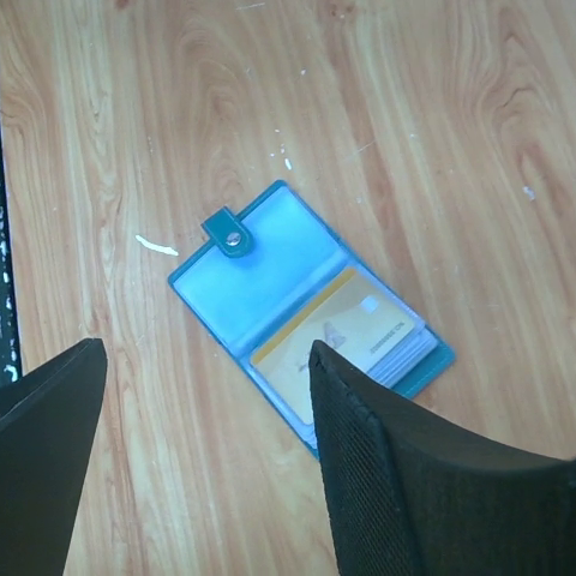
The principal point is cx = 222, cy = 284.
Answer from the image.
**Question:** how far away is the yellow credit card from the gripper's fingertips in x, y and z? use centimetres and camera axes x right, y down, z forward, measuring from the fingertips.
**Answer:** (7.3, 0.8, 15.8)

